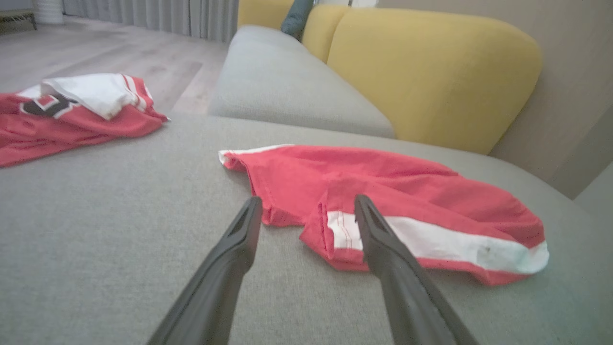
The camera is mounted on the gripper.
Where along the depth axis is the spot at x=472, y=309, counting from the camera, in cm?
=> 21.3 centimetres.
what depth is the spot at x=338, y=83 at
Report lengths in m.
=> 0.932 metres.
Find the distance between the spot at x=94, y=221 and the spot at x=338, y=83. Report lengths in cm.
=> 90.8 centimetres.
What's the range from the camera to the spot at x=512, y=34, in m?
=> 0.568 metres.
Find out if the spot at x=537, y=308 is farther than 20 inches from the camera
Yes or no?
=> No.
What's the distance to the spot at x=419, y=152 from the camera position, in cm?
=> 48.1 centimetres.
